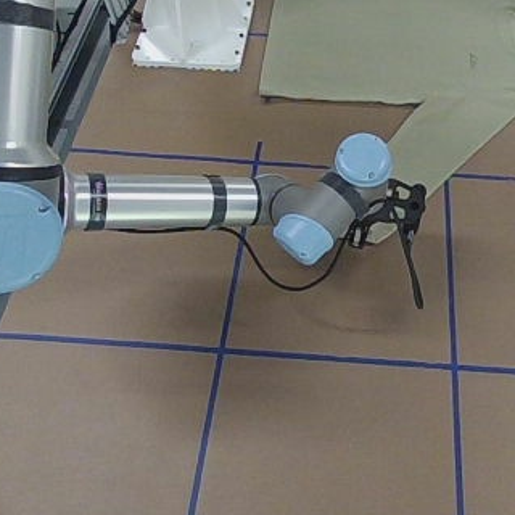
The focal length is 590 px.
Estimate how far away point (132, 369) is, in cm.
100.4
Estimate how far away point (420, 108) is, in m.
1.324
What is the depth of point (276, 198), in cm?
87.2
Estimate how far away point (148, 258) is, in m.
1.121
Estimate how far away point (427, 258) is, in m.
1.126
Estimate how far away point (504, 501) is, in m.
0.891
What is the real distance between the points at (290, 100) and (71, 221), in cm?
69.0
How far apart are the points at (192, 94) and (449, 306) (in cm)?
74.3
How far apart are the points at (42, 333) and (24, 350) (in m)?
0.036
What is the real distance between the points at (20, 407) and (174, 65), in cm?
79.2
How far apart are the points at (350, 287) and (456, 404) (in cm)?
26.9
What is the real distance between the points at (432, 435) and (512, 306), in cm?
27.4
